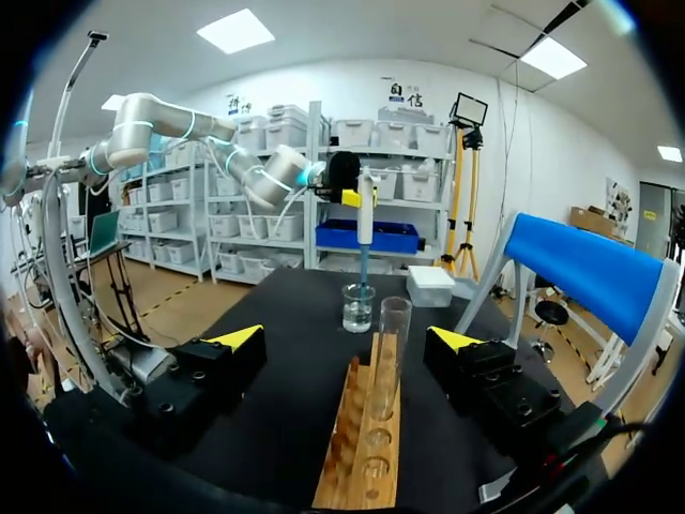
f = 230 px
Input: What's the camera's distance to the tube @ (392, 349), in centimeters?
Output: 15
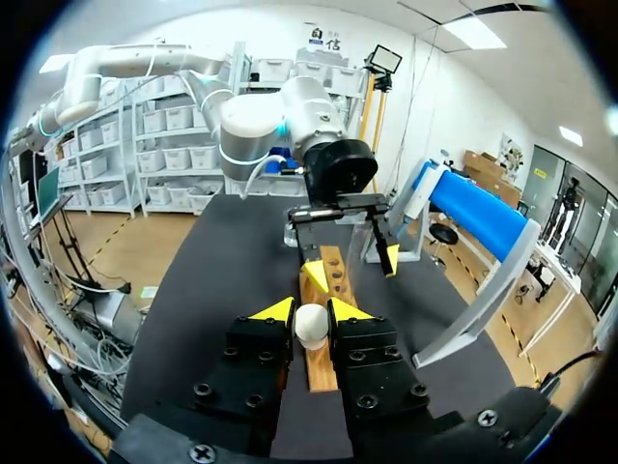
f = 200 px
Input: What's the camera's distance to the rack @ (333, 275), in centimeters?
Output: 33
